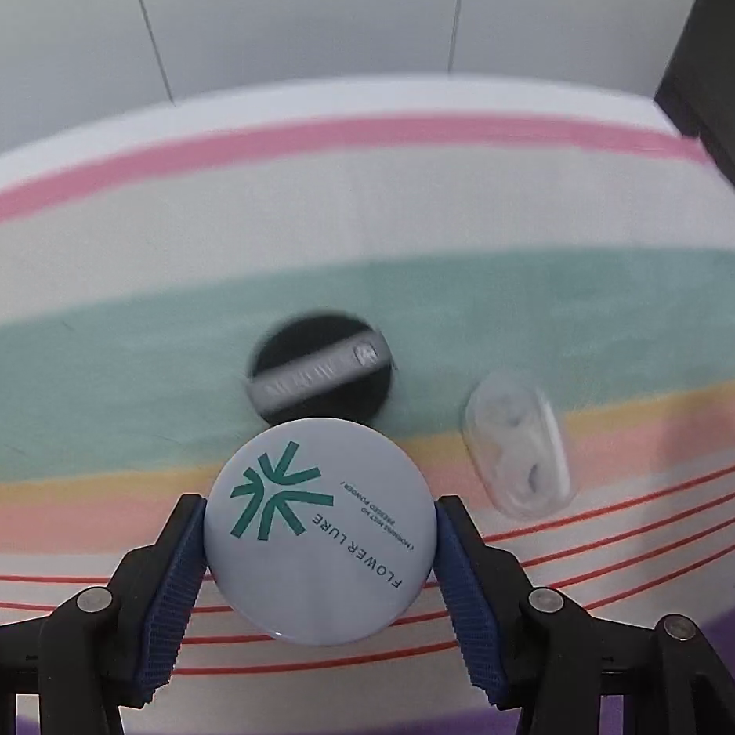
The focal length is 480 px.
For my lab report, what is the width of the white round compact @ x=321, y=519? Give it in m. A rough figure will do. around 0.05 metres
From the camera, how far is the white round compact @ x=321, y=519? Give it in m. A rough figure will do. around 0.11 metres
